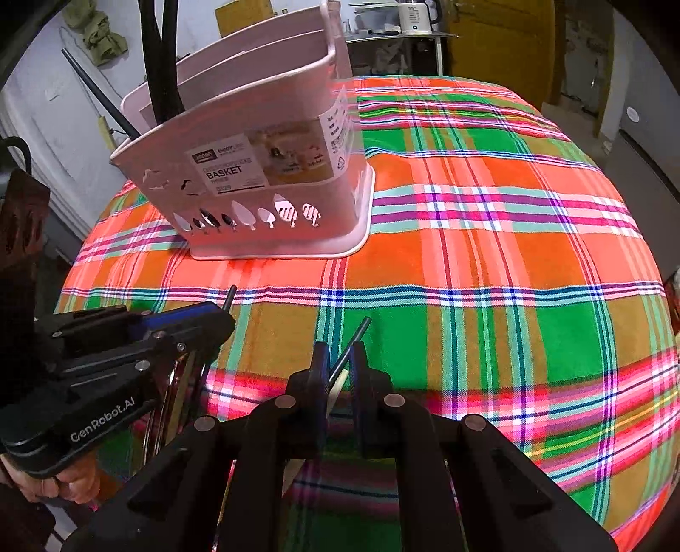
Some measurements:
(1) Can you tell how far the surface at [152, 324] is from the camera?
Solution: 4.5 in
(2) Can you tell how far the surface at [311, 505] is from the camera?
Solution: 3.5 in
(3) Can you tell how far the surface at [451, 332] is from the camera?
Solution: 4.7 in
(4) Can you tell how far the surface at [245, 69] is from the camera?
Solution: 3.8 in
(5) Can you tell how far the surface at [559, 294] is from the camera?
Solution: 4.3 in
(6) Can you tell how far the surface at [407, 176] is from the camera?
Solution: 7.1 in
